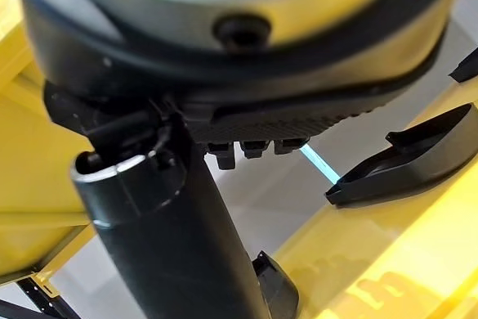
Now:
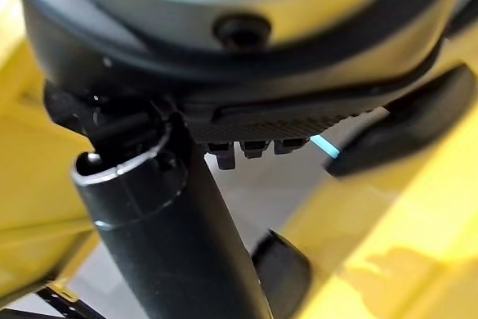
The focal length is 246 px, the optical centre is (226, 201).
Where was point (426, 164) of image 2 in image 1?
[430, 204]
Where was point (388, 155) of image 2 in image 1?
[392, 190]
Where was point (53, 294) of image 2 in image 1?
[34, 286]
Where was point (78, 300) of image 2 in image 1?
[58, 296]
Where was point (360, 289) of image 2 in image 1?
out of view
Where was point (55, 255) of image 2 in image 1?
[42, 247]
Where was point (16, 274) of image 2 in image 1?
out of view
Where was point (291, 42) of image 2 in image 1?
on the gripper
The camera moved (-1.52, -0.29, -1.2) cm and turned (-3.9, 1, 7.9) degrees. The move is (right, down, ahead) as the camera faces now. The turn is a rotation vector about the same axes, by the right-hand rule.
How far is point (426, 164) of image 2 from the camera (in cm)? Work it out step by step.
Same point in image 1: (430, 204)
Lens distortion: small
Without the rotation = (430, 204) rotated by (3.9, -1, -7.9) degrees = (421, 160)
Parallax in x = 421 − 426 = -5 px, too small to triangulate
Depth by eye ≈ 28.8 cm
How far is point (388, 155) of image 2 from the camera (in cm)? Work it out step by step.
Same point in image 1: (392, 190)
Lens distortion: small
Without the rotation = (392, 190) rotated by (3.9, -1, -7.9) degrees = (383, 151)
Parallax in x = 383 − 388 = -5 px, too small to triangulate
Depth by eye ≈ 34.9 cm
